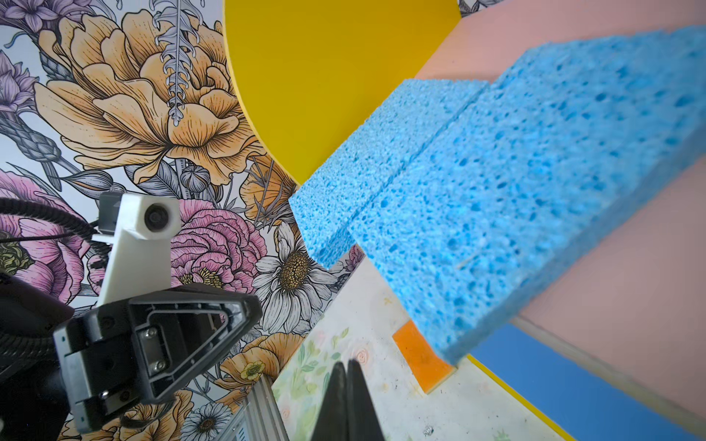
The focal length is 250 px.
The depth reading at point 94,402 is 152 millimetres.
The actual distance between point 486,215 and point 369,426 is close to 73 millimetres.
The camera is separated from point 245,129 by 519 millimetres.
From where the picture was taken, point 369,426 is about 62 millimetres away.
